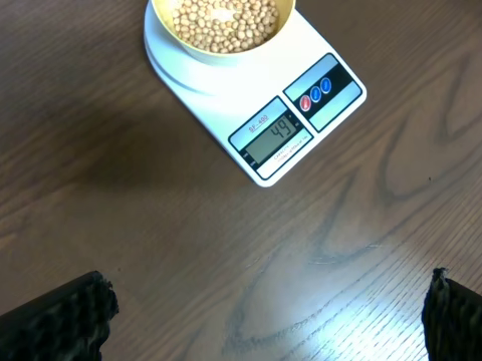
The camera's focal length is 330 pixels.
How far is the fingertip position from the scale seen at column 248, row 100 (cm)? 25cm
